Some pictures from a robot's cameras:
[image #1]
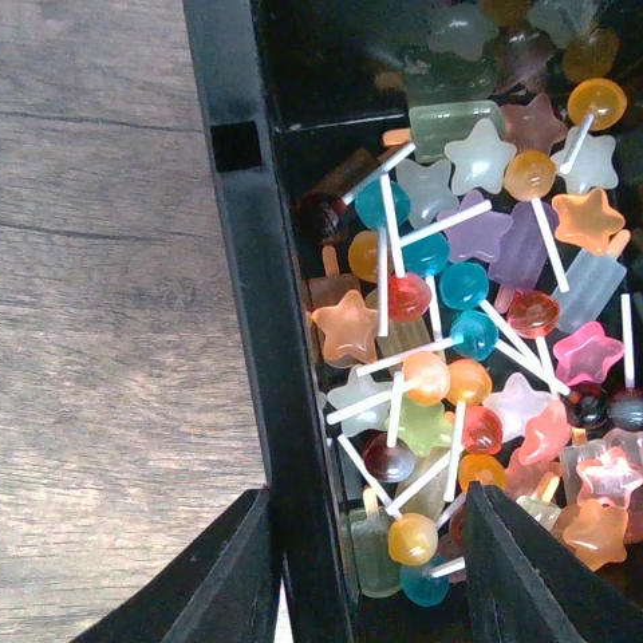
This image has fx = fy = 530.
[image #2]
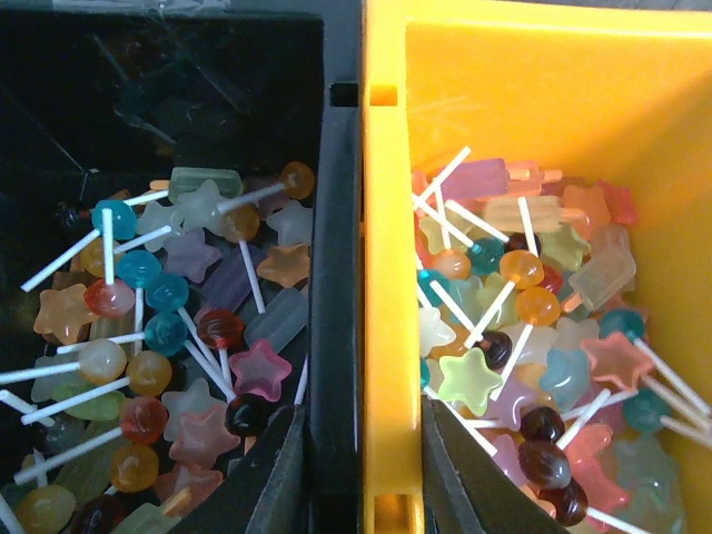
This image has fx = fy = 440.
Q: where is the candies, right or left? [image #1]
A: right
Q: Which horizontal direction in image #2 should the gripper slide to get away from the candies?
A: left
